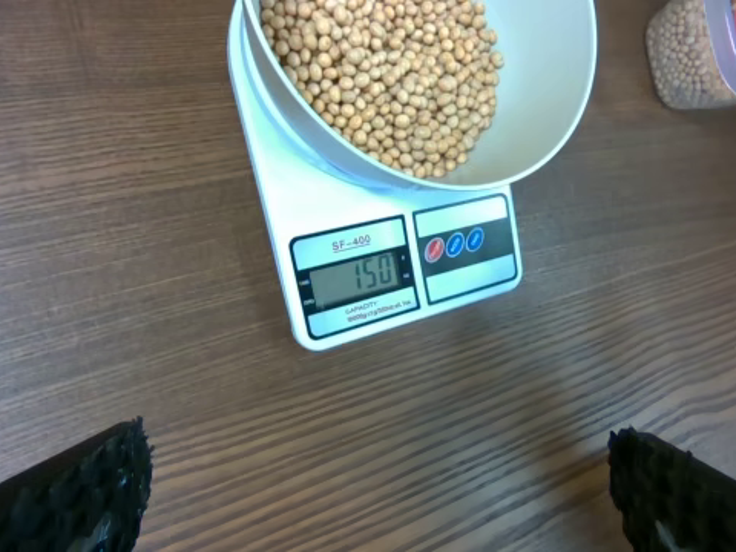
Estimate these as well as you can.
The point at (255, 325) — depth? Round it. about 11 inches
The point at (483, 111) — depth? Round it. about 10 inches
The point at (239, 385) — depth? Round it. about 10 inches
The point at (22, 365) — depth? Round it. about 9 inches
